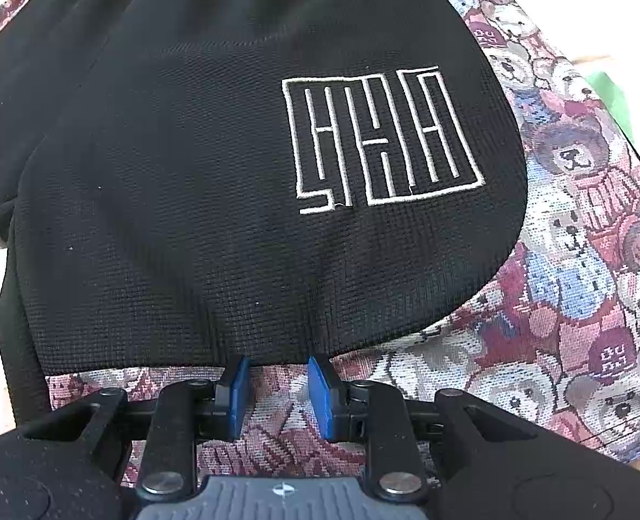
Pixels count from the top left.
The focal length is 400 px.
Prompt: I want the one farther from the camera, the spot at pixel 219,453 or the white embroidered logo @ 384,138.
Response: Of the spot at pixel 219,453 and the white embroidered logo @ 384,138, the more distant from the viewpoint is the white embroidered logo @ 384,138.

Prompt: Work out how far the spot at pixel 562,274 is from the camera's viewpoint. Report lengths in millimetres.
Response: In camera coordinates, the spot at pixel 562,274 has a depth of 145 millimeters.

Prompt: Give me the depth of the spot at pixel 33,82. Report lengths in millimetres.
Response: The camera sees the spot at pixel 33,82 at a depth of 242 millimeters.

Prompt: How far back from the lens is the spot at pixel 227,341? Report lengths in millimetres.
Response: The camera's distance to the spot at pixel 227,341 comes out to 157 millimeters.

